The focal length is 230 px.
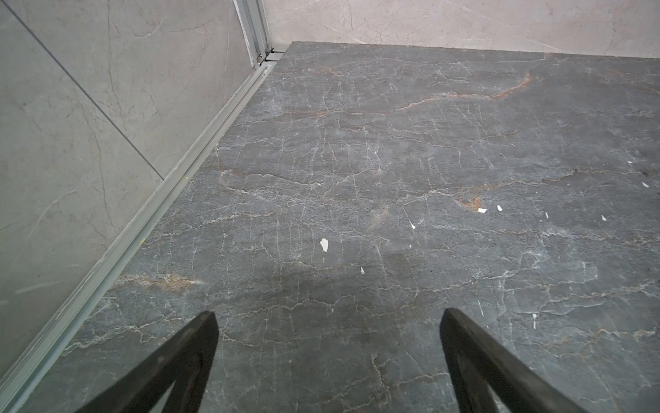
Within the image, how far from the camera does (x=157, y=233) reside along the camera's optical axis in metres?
0.203

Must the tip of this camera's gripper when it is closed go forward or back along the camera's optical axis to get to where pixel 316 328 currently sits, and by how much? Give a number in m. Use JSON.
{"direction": "forward", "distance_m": 0.057}

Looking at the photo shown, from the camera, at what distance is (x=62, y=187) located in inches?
7.99

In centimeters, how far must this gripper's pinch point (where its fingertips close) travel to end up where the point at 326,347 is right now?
6.2

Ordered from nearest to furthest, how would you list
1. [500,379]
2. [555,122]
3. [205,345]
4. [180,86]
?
1. [500,379]
2. [205,345]
3. [555,122]
4. [180,86]

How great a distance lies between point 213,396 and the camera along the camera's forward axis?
0.136 metres

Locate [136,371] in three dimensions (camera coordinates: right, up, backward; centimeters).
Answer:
(-5.5, -4.7, -6.6)

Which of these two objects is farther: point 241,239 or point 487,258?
point 241,239

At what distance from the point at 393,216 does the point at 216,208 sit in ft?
0.520

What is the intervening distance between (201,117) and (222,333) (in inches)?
11.32

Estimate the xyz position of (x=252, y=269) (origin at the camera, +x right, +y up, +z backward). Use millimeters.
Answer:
(-59, -51, -176)

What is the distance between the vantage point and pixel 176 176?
25.9 cm

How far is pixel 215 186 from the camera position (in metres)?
0.227

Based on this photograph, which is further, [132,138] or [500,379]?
[132,138]

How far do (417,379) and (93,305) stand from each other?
0.760 feet

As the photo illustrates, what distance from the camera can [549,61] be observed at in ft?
1.023

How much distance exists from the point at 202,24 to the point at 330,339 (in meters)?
0.390

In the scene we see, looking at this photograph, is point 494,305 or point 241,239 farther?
point 241,239

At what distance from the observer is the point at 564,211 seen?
0.183 meters

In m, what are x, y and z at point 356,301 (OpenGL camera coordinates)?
(0.019, -0.066, -0.158)

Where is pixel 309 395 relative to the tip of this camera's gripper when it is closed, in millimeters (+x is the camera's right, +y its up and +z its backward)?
(-11, -55, -38)

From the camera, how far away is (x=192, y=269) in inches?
7.11

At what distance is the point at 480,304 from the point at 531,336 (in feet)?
0.097

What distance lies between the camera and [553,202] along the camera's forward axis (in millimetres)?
188

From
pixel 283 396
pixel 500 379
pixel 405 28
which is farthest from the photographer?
pixel 405 28

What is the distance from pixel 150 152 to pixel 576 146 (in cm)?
45.2

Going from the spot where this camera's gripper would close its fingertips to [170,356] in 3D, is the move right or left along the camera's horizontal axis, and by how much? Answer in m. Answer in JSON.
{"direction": "left", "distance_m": 0.050}
